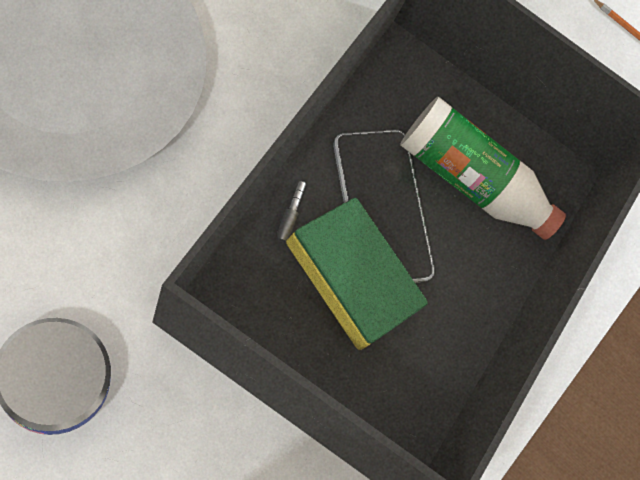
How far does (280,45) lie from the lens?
84.2cm

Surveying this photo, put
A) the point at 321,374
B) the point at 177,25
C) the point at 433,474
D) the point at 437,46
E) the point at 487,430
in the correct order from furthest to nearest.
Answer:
the point at 437,46 → the point at 177,25 → the point at 321,374 → the point at 487,430 → the point at 433,474

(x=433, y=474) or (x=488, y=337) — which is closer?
(x=433, y=474)

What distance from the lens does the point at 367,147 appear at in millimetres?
818

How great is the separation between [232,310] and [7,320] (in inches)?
6.99

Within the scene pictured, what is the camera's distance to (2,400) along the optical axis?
66.1 centimetres

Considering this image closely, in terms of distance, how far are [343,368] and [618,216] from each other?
256 mm

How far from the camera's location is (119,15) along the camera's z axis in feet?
2.655

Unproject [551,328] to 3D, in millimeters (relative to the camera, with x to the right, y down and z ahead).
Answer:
(177, 68, 694)

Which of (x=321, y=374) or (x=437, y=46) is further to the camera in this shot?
(x=437, y=46)

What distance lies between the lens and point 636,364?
1.638 m

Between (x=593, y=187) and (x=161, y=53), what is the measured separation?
0.422 metres

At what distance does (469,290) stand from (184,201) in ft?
0.862

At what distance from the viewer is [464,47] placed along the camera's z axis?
2.780 feet

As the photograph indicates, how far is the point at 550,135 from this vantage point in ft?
2.879

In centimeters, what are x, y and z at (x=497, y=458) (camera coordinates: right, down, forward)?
(15.1, 18.5, 76.9)

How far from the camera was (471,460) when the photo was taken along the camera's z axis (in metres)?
0.660

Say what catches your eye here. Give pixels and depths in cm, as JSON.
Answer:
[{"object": "sponge", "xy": [356, 272], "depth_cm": 74.7}, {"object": "plug", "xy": [290, 215], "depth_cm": 77.7}]
